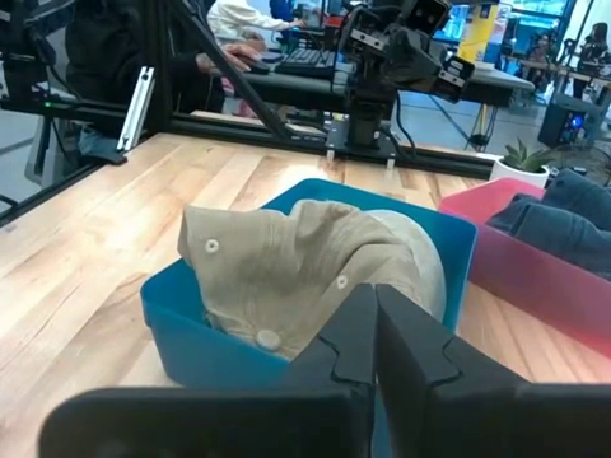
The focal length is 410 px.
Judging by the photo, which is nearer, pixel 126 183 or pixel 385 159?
pixel 126 183

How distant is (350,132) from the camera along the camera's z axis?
72.4cm

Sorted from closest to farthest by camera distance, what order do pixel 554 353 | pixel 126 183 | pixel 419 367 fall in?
pixel 419 367, pixel 554 353, pixel 126 183

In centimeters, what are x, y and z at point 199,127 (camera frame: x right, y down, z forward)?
(-18.9, -18.2, 75.8)

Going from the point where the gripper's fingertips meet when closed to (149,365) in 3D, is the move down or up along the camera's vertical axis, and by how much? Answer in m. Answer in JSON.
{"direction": "down", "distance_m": 0.074}

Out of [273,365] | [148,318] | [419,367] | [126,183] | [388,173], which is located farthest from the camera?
[388,173]

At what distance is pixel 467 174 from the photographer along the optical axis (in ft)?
2.375

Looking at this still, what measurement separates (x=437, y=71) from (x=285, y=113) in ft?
1.961

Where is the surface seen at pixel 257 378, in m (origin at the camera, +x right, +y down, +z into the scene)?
(-0.025, 0.081, 0.225)

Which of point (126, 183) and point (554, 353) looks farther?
point (126, 183)

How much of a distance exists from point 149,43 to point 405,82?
0.430 m

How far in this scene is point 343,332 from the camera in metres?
0.075

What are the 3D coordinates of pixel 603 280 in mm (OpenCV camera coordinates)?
(246, 43, 318)

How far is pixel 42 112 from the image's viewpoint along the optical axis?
2.584 feet

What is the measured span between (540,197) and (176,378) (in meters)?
0.470

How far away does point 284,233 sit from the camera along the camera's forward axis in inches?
10.79

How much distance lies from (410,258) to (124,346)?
210mm

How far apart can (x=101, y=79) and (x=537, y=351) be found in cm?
100.1

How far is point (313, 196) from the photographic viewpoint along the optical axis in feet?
1.448

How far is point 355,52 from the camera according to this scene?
52.0cm

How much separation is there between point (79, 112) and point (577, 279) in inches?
31.82

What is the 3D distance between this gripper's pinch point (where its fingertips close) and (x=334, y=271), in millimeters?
166

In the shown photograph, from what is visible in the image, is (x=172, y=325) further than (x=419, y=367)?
Yes

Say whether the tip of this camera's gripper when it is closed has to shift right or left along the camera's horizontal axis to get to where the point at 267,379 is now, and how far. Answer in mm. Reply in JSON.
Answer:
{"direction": "left", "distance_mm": 39}

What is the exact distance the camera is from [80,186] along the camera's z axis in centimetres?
52.9

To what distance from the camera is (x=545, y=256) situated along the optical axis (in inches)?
13.76

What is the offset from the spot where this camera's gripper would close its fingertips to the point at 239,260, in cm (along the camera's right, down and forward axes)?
(-5.9, 0.0, 15.4)
